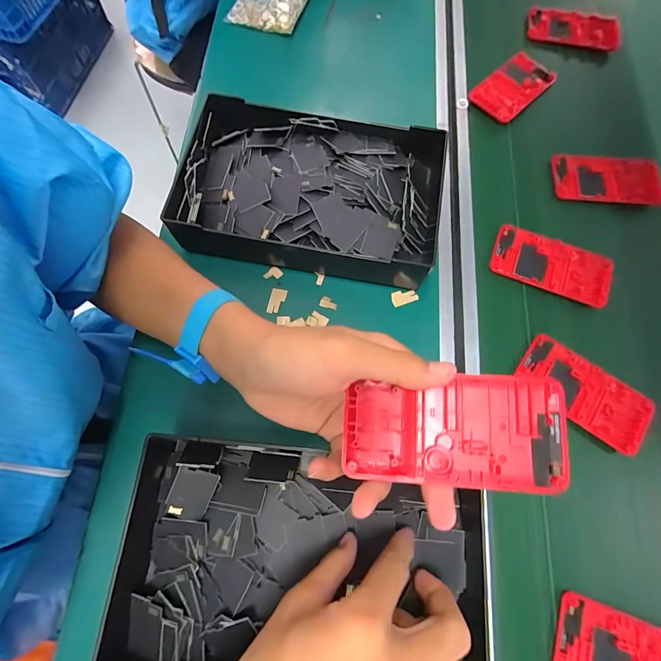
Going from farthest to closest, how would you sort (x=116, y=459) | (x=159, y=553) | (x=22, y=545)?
(x=116, y=459) > (x=159, y=553) > (x=22, y=545)

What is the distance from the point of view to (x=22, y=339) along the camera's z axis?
0.687 ft

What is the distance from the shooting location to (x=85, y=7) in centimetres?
131.3

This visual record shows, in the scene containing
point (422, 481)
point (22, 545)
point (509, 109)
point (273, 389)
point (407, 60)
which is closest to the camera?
point (422, 481)

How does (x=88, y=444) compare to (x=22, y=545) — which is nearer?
(x=22, y=545)

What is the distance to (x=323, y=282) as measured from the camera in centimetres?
37.9

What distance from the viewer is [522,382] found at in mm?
203

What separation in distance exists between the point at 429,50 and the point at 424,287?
0.543m

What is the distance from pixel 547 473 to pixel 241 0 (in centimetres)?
65.2

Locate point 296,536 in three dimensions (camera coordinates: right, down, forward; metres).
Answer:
(-0.027, 0.160, 0.280)

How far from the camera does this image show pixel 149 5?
0.668m

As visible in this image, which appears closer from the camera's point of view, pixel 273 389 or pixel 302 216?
pixel 273 389

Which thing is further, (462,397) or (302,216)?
(302,216)

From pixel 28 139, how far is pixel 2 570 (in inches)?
10.33

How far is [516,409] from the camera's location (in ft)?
0.668

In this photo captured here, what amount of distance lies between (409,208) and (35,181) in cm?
29.2

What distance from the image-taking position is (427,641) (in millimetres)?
199

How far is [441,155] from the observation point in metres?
0.398

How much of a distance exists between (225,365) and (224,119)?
0.293m

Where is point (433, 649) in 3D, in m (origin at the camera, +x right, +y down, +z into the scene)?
(0.056, 0.173, 0.196)

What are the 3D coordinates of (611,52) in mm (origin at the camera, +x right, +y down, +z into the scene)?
(394, -391, 507)

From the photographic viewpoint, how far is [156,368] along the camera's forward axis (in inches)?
13.60

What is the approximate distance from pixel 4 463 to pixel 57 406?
0.042m
